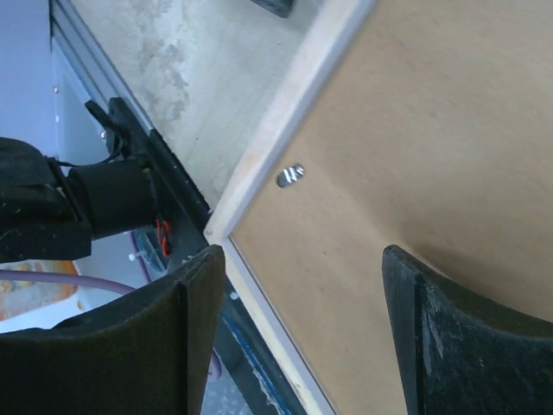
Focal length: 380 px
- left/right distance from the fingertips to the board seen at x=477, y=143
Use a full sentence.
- For the fingers to line up with the board seen at x=477, y=143, the hand should shift 6.3 cm right.
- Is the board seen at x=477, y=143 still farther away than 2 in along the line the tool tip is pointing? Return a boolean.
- false
